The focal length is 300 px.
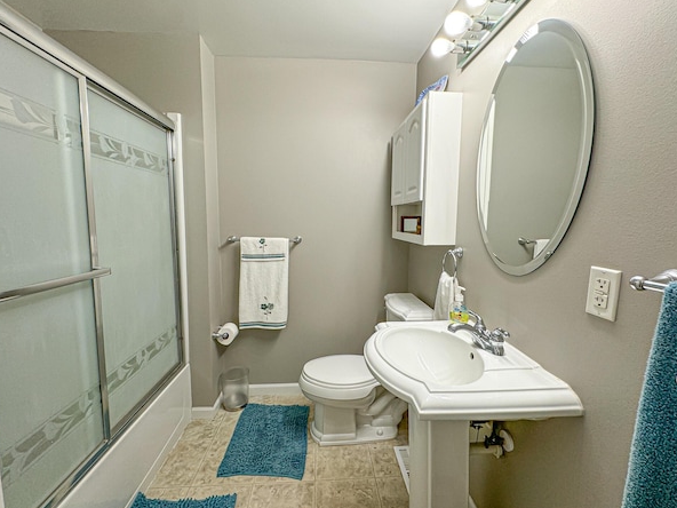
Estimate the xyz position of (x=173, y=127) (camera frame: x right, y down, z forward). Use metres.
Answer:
(-0.95, -0.72, 1.71)

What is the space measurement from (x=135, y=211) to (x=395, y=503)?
1.79 meters

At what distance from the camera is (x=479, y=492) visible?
1.25 meters

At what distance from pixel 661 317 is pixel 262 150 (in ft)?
6.45

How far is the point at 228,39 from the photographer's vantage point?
68.0 inches

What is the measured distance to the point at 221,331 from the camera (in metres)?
1.95

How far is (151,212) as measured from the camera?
1.55m

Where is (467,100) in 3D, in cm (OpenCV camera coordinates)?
(57, -68, 133)

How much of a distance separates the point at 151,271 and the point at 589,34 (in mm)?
1894

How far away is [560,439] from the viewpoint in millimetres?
849

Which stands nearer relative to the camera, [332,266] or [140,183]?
[140,183]

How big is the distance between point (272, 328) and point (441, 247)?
48.5 inches

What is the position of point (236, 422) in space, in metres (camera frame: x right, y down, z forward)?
(-0.64, 1.05, 1.89)

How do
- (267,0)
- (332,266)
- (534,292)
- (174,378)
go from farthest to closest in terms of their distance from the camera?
(332,266) → (174,378) → (267,0) → (534,292)

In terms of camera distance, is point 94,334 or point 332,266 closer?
point 94,334

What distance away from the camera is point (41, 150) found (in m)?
0.92

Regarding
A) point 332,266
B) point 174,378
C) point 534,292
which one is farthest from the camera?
point 332,266

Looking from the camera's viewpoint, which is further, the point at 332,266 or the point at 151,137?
the point at 332,266

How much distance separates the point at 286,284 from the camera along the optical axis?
2.02 metres

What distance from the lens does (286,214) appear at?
80.2 inches

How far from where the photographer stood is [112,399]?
125cm

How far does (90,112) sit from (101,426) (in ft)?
3.95

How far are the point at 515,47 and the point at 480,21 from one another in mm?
214
